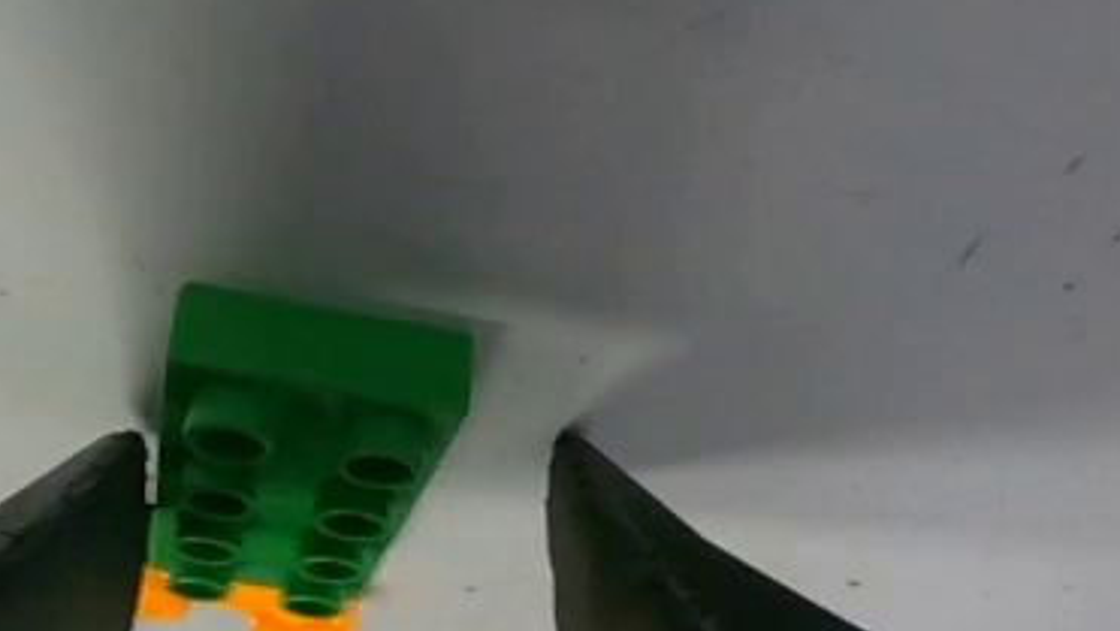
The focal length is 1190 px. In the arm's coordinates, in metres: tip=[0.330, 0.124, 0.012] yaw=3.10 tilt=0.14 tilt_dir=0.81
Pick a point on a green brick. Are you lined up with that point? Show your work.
Green brick: at (303, 397)
Where the gripper would land: (345, 460)
Offset right in the image ~ -0.002 m
Offset up in the image ~ 0.028 m
Image right, in the arm's axes = (cos(yaw), sin(yaw)) = (cos(3.10), sin(3.10)) = (-0.999, 0.042)
Image up, in the arm's axes = (-sin(yaw), cos(yaw)) = (-0.042, -0.999)
Move = offset right * image right + offset up * image up = -0.002 * (-0.999, 0.042) + 0.028 * (-0.042, -0.999) = (0.001, -0.028) m
New position = tip + move = (0.330, 0.124) + (0.001, -0.028) = (0.331, 0.096) m
Length of the move = sqrt(0.001**2 + (-0.028)**2) = 0.028 m
Lined up (within 0.02 m)? 0.028 >= 0.02, so no
